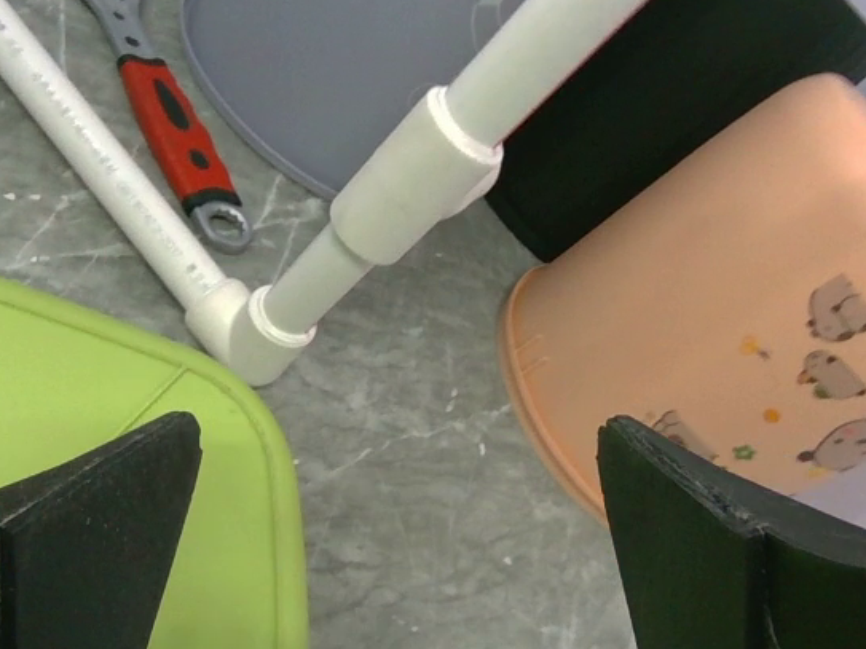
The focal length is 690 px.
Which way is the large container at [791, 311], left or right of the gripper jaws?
Right
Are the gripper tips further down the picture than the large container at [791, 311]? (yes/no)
Yes
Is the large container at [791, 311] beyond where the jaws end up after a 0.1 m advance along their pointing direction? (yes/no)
Yes
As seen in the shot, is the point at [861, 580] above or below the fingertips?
Below
